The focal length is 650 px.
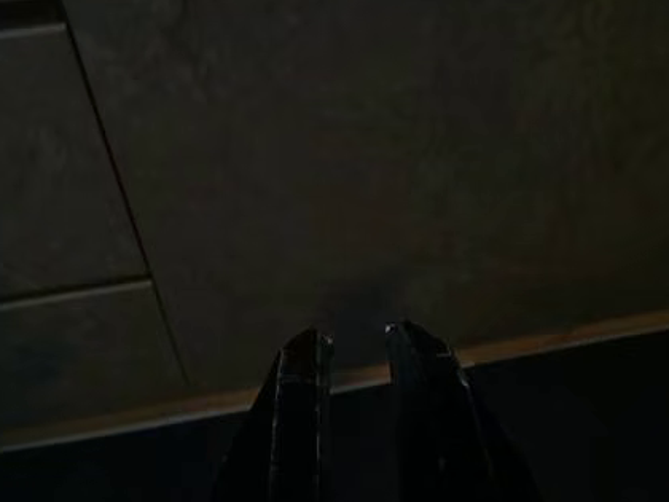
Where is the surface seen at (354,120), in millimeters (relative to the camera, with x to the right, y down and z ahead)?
(14, -96, 476)

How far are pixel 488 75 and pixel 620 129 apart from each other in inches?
6.00

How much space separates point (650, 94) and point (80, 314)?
52.4cm

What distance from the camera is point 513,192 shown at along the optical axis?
0.582 m

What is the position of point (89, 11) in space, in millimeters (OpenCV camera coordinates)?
(-142, -138, 369)

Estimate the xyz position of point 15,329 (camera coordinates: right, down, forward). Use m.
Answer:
(-0.295, 0.072, 0.584)

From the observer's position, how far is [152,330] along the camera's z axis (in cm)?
63.1

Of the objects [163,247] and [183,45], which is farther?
[163,247]

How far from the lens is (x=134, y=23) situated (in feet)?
1.249

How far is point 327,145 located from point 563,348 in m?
0.510

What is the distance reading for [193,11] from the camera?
383 millimetres

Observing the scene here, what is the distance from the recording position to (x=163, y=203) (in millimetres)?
500

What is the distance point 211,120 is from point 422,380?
1.285 feet

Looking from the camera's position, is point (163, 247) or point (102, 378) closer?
point (163, 247)

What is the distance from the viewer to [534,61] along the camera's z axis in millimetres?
467

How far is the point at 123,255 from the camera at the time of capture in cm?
53.9

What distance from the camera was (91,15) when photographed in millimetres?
371

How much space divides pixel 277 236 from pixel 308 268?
0.197ft

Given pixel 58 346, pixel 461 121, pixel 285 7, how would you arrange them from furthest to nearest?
pixel 58 346 → pixel 461 121 → pixel 285 7

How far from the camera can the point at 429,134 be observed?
50.4 centimetres

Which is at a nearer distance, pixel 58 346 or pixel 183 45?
pixel 183 45

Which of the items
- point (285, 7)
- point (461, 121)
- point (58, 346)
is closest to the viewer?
point (285, 7)

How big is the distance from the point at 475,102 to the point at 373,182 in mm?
103
